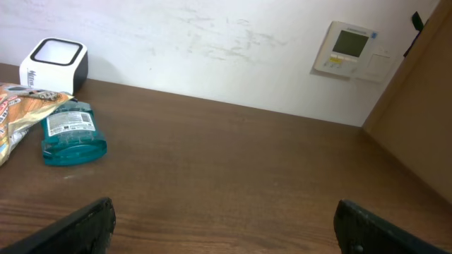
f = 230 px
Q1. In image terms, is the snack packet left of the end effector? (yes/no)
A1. Yes.

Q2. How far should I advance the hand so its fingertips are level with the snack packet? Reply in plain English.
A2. I'd say 22.5 centimeters.

